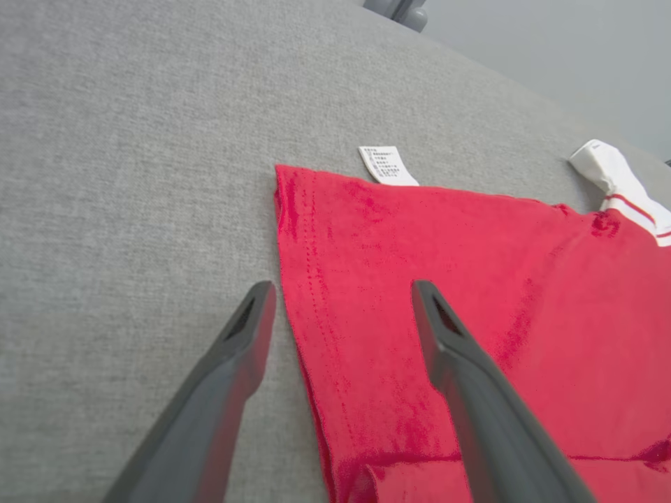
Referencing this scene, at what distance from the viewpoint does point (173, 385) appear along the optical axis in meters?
0.116

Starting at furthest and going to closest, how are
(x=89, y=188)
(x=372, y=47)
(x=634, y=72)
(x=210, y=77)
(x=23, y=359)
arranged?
(x=634, y=72) → (x=372, y=47) → (x=210, y=77) → (x=89, y=188) → (x=23, y=359)

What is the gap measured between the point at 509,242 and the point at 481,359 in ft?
0.518

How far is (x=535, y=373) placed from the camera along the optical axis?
6.92 inches

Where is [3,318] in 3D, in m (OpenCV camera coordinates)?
(-0.104, 0.021, 0.106)

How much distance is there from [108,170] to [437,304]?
0.438 ft

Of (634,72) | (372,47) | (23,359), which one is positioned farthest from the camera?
(634,72)

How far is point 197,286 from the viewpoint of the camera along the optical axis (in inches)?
5.19

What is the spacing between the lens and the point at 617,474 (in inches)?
6.42

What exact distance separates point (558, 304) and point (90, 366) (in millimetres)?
238

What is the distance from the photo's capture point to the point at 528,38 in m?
0.637

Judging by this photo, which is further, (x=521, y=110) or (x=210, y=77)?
(x=521, y=110)

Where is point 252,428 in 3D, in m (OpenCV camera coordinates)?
(-0.029, 0.063, 0.120)

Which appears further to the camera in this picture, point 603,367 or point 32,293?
point 603,367

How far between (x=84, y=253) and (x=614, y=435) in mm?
282

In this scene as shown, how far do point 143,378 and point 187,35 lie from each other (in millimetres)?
170

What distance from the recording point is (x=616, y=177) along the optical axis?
0.276 metres

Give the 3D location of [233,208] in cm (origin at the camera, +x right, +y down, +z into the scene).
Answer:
(-4.4, -1.8, 15.0)

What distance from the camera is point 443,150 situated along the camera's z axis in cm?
22.5

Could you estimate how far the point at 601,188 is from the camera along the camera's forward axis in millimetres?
283

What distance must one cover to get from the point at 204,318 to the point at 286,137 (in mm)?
100

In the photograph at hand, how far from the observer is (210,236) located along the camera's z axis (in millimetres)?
141
